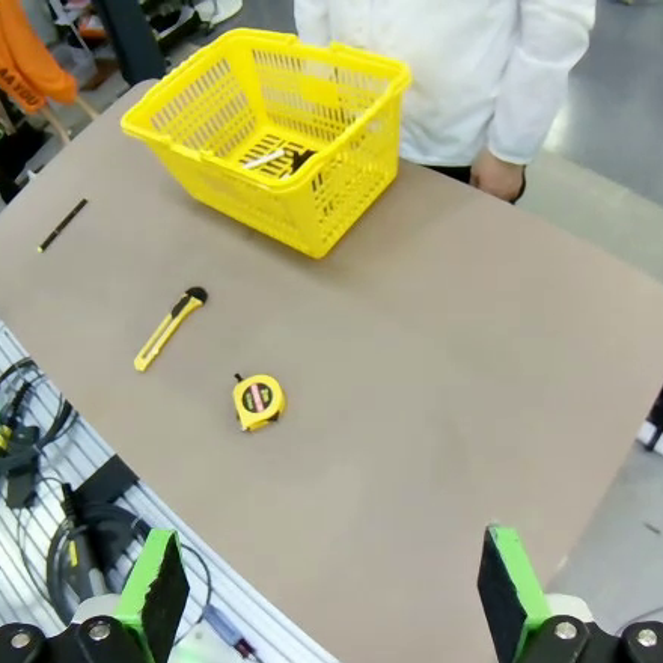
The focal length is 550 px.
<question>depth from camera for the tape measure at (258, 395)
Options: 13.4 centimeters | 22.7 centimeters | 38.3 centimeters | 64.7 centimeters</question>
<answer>64.7 centimeters</answer>
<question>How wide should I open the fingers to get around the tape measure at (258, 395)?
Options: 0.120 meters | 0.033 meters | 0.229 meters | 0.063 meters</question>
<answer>0.063 meters</answer>
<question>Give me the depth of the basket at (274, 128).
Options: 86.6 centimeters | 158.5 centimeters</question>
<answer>86.6 centimeters</answer>
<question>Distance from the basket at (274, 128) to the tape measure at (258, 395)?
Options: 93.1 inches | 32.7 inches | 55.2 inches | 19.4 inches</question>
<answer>19.4 inches</answer>
